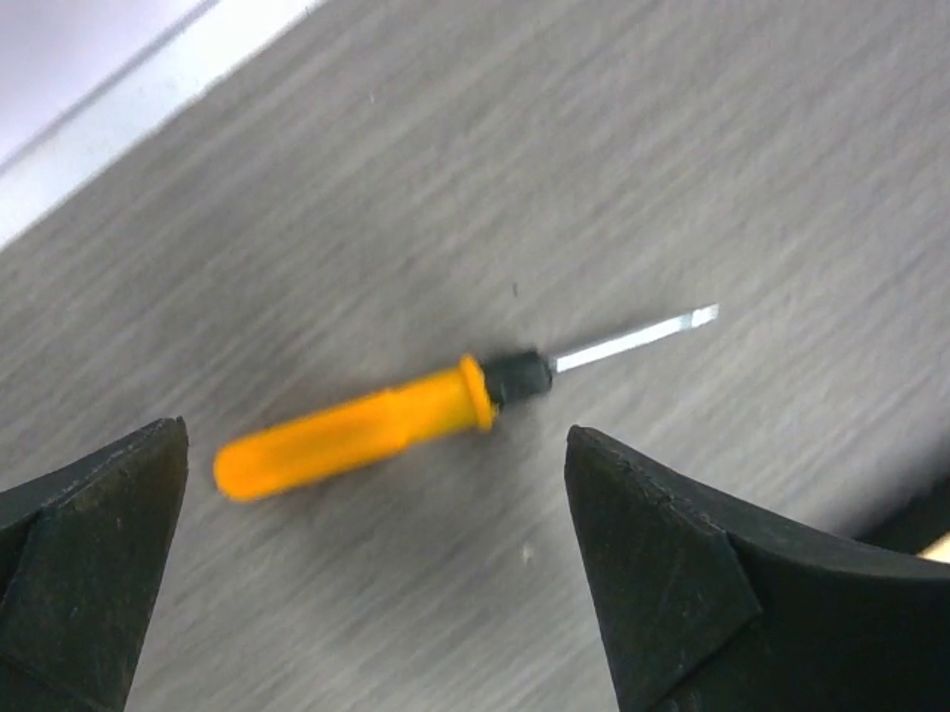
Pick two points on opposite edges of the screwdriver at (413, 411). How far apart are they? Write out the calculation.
True size ≈ 13.7 cm
Opposite edges: (214, 473), (715, 318)
Size in pixels = √((715 − 214)² + (473 − 318)²) = 524 px
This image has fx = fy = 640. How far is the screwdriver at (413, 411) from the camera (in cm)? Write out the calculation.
Depth = focal length × true size ÷ size in pixels = 640 × 13.7 ÷ 524 = 16.7 cm
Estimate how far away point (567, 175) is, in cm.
17.1
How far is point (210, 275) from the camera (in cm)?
17.4
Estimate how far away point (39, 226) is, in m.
0.176
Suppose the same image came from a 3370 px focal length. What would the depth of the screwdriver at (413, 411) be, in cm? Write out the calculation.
Depth = focal length × true size ÷ size in pixels = 3370 × 13.7 ÷ 524 = 88.1 cm
